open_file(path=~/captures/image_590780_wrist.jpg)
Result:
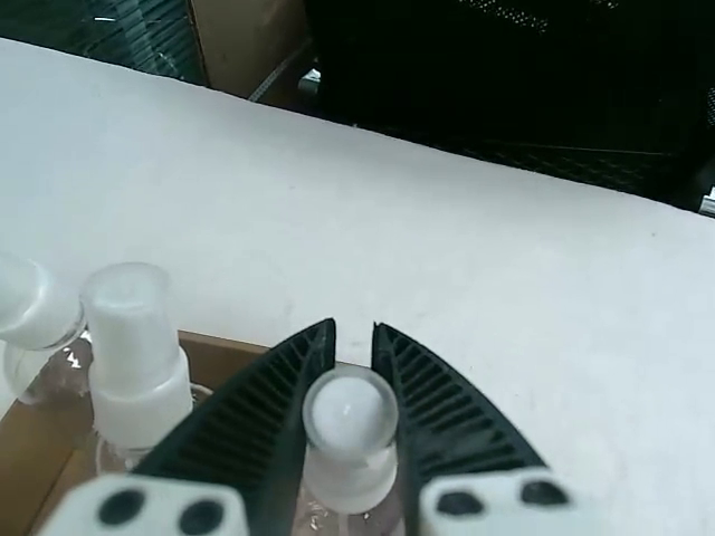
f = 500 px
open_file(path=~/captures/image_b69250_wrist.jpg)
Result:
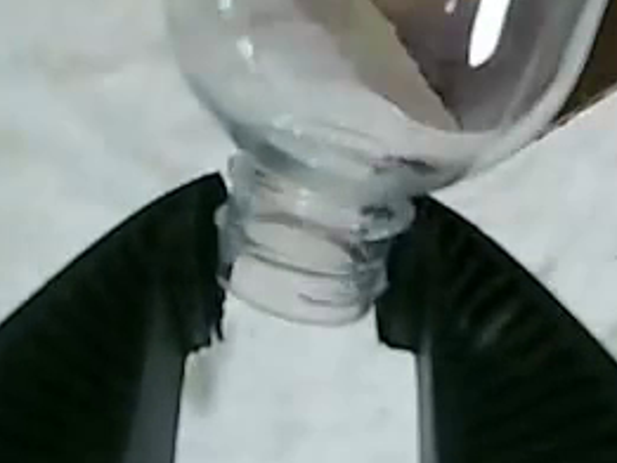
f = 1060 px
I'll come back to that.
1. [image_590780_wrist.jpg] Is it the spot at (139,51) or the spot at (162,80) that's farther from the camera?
It's the spot at (139,51).
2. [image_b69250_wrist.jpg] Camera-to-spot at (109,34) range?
Estimated at 269 mm.
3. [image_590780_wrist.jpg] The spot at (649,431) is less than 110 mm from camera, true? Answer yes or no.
No
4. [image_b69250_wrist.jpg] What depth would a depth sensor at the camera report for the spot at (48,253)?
Maybe 278 mm.
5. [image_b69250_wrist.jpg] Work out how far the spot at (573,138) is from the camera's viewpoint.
Approximately 310 mm.
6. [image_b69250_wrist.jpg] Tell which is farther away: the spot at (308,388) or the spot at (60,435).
the spot at (308,388)
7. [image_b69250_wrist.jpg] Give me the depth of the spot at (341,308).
I'd say 131 mm.
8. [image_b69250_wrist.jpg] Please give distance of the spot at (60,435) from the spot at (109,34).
approx 188 mm
